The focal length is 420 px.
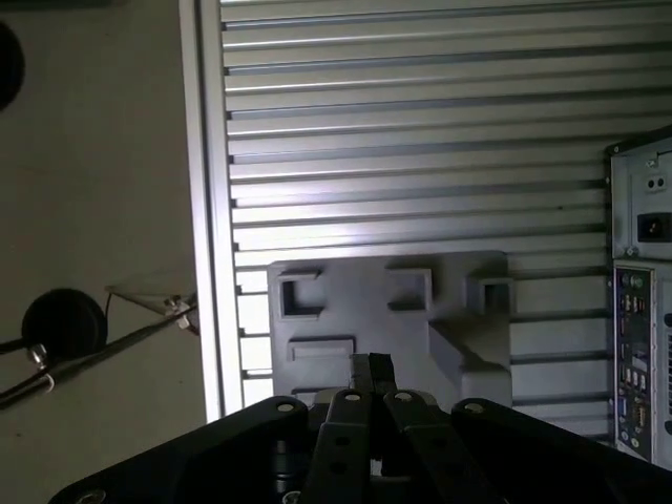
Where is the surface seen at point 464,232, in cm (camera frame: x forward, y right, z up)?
(37.7, 11.6, 2.2)

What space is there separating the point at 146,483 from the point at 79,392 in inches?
54.15

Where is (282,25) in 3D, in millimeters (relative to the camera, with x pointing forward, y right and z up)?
(369, -48, 207)

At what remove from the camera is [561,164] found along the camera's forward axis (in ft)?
1.221

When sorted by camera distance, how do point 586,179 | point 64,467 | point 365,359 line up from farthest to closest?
1. point 64,467
2. point 586,179
3. point 365,359

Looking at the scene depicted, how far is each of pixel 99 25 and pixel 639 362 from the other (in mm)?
1413

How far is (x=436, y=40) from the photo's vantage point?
14.44 inches

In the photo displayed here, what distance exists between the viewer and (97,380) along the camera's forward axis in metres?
1.198

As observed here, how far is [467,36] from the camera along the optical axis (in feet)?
1.201

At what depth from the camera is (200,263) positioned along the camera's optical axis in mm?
381

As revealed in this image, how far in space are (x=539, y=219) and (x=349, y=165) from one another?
180 millimetres

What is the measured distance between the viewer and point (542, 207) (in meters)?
0.375

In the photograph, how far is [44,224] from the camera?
118.2 cm

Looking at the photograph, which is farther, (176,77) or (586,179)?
(176,77)

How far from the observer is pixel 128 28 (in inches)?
44.76

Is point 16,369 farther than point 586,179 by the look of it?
Yes

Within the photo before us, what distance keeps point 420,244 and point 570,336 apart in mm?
164

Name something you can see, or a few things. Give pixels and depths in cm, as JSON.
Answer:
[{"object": "grey plastic holder tray", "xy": [399, 327], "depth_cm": 37.4}, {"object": "ribbed metal table", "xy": [420, 126], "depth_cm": 37.2}]
